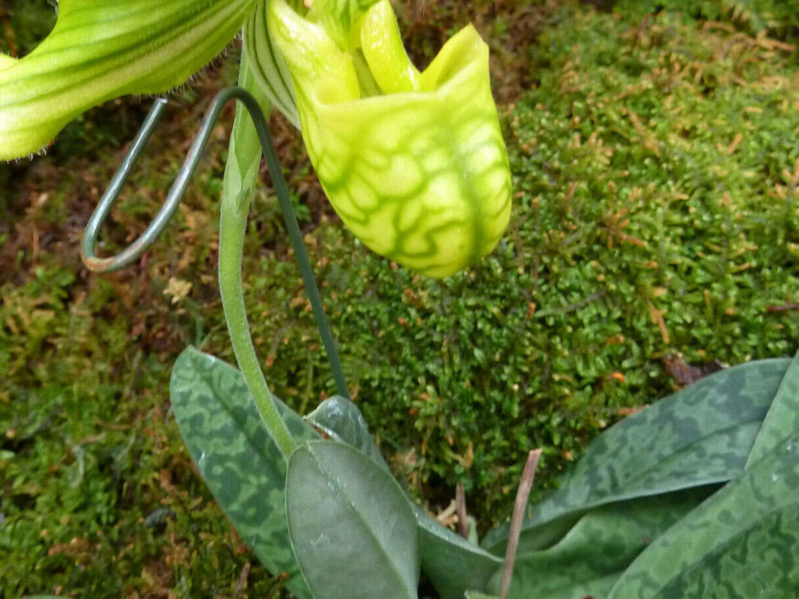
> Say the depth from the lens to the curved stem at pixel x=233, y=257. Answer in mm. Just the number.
164
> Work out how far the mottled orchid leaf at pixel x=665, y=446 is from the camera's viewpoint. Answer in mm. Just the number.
195
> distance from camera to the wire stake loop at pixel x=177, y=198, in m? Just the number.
0.154
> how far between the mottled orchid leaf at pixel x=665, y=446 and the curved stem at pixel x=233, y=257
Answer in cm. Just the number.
9.1
